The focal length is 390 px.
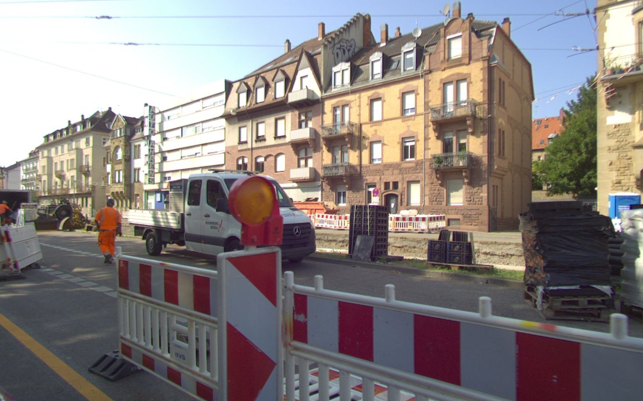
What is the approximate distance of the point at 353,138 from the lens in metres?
33.5

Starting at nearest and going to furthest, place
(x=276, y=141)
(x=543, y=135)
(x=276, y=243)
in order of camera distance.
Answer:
(x=276, y=243) → (x=276, y=141) → (x=543, y=135)

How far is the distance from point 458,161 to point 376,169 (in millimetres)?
6852

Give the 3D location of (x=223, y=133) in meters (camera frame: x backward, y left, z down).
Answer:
(-45.43, 11.38, -7.53)

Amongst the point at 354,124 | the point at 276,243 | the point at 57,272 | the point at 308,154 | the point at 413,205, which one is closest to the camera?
the point at 276,243

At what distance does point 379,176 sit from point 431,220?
809 cm

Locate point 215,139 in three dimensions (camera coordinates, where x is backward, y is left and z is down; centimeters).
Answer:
(-4636, 1252, -703)

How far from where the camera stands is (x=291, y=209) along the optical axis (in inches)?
368

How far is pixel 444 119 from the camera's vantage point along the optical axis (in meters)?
27.5

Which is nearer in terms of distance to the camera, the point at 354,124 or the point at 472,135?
the point at 472,135

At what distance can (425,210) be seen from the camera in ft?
95.6

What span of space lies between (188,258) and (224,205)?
326 centimetres

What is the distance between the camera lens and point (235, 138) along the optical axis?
4409cm

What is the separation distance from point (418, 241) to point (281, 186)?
895 cm

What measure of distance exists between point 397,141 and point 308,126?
32.4ft

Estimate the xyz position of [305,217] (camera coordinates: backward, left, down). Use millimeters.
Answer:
(-9144, 366, 390)

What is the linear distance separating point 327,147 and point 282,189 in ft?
83.1

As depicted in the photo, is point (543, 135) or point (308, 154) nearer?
point (308, 154)

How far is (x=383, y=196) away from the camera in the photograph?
31779mm

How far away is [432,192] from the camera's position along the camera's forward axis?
94.7 feet

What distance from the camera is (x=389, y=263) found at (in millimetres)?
8985

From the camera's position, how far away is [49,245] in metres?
15.5

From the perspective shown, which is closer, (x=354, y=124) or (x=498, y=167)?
(x=498, y=167)
